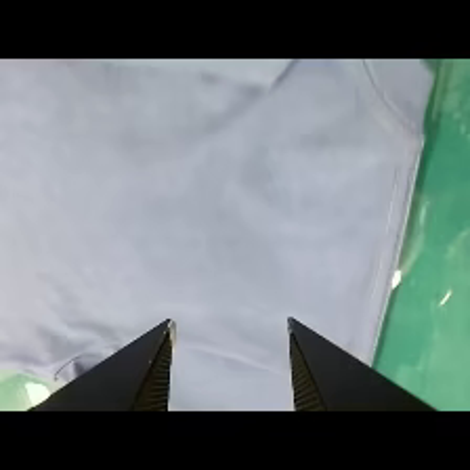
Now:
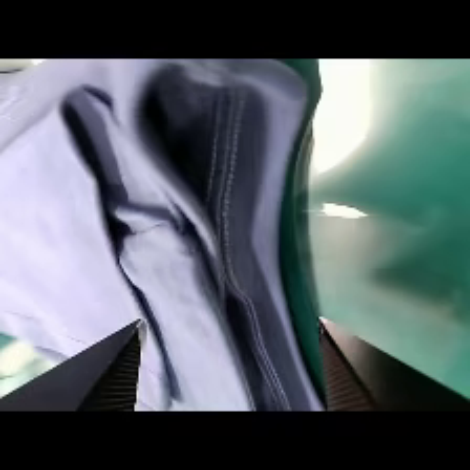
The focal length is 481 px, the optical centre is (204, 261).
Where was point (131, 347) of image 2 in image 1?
on the gripper
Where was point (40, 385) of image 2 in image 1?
on the gripper
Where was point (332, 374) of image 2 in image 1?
on the gripper
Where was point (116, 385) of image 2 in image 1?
on the gripper
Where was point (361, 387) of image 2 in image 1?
on the gripper
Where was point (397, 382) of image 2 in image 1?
on the gripper
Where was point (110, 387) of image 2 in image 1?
on the gripper
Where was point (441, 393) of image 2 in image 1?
on the gripper
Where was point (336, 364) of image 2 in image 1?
on the gripper
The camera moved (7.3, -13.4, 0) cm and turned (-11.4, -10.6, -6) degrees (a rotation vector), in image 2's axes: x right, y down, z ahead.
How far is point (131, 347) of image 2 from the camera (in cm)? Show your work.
Same point in image 1: it moves with the camera, so can't triangulate
Depth by eye ≈ 14.7 cm
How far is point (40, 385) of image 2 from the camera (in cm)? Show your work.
Same point in image 1: it moves with the camera, so can't triangulate
Depth by eye ≈ 11.4 cm
